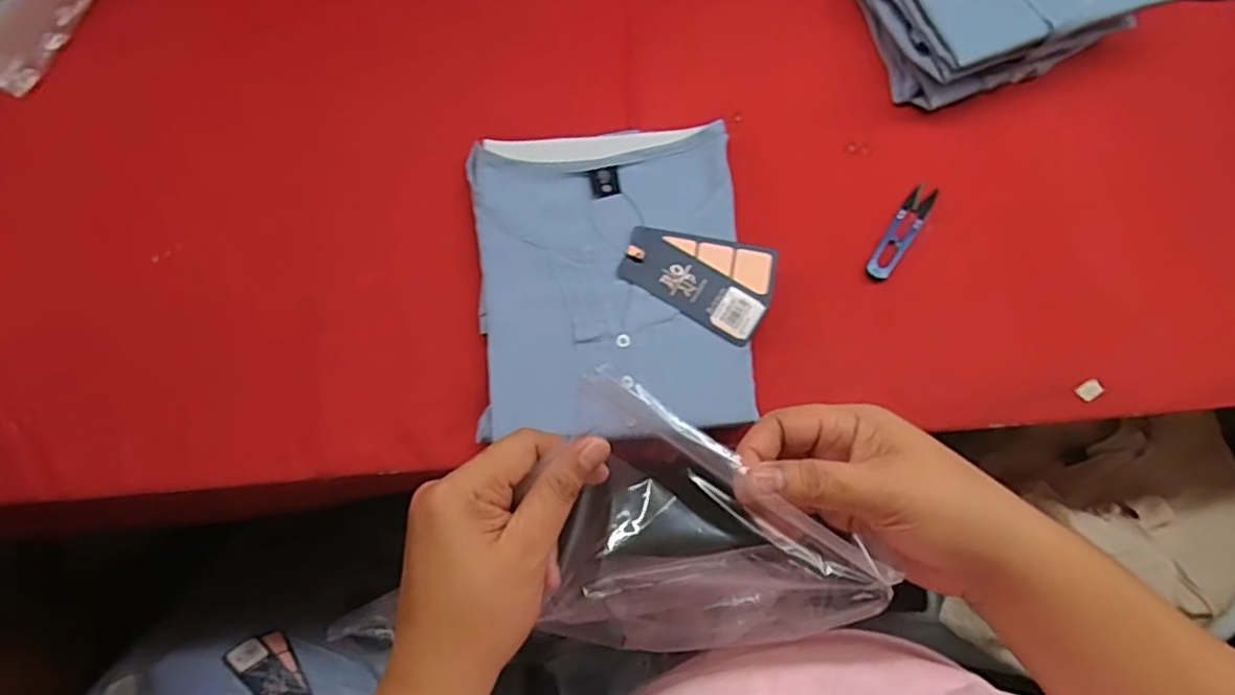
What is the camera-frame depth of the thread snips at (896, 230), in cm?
58.1
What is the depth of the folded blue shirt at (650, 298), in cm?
55.5
